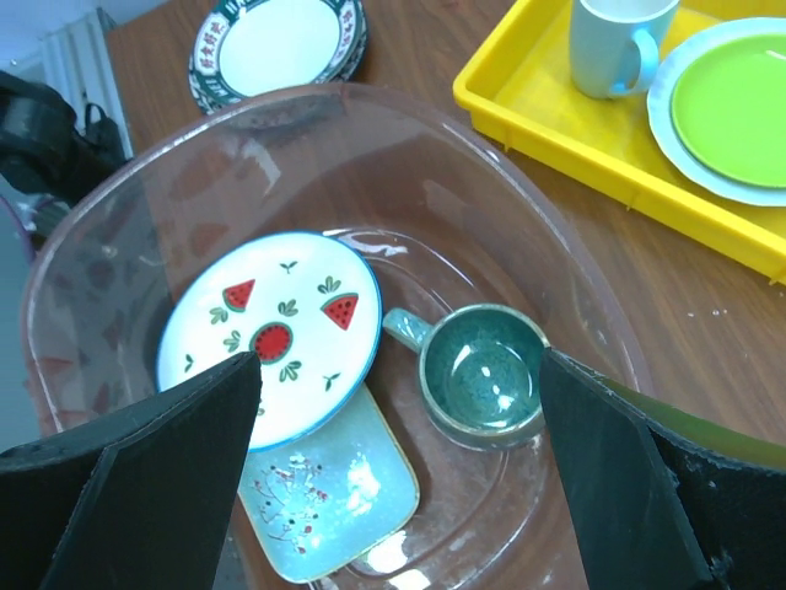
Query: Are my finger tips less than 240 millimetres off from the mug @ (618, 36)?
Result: No.
